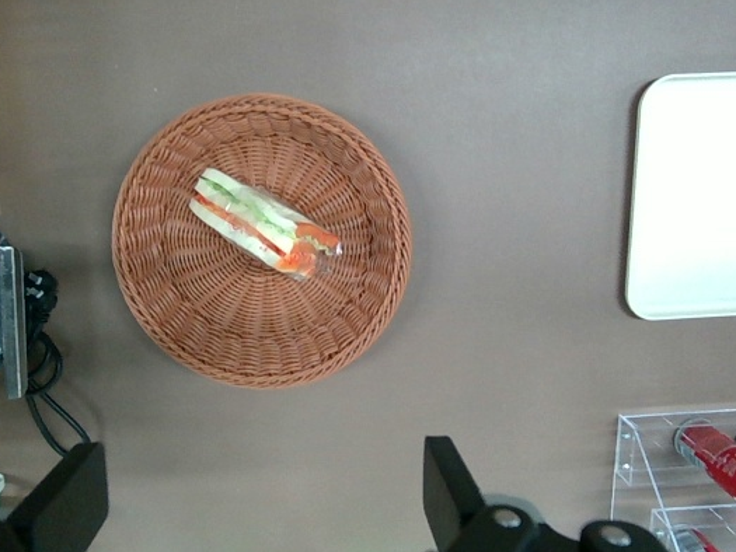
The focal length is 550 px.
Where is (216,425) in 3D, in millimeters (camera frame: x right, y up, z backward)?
(-177, -174, -628)

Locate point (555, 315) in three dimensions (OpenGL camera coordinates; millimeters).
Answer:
(213, -45, -631)

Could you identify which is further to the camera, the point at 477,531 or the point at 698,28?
the point at 698,28

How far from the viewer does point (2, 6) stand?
0.513 meters

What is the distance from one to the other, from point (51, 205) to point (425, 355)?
17.36 inches

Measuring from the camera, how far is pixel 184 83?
543mm

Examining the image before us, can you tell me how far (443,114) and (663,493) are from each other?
536 millimetres

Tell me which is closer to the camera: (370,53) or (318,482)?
(370,53)

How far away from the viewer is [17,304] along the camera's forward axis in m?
0.498

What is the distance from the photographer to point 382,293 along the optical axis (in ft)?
1.847

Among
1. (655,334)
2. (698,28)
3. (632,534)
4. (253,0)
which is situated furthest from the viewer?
(655,334)

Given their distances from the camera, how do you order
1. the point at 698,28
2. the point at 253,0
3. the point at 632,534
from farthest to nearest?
the point at 698,28 → the point at 253,0 → the point at 632,534

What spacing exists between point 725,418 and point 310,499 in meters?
0.507

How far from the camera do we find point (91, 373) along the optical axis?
0.602 metres

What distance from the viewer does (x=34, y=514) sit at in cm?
10.8

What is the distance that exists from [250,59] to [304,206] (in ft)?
0.524

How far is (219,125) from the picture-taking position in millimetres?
513

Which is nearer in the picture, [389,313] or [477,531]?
[477,531]

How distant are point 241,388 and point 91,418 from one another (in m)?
0.177

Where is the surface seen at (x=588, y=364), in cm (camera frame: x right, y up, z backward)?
(25.5, -10.3, -64.7)

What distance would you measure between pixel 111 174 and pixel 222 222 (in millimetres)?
137

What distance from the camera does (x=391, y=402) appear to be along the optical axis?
2.096ft

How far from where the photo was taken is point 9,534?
3.96 inches
